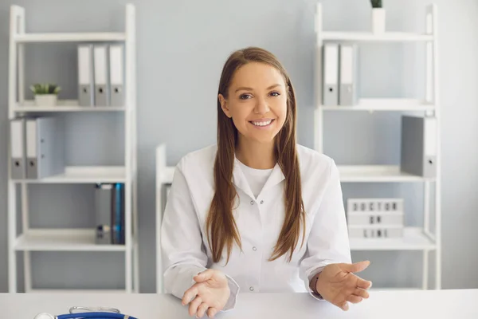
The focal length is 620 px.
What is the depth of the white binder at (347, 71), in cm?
294.9
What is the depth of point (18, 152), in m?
2.980
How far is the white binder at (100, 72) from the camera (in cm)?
297.3
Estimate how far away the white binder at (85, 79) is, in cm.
298.0
